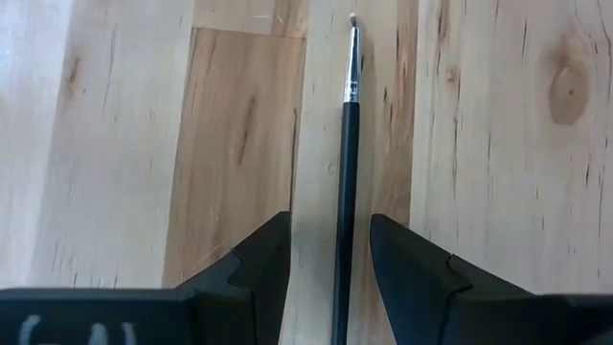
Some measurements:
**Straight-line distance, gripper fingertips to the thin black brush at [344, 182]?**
Roughly 1.7 cm.

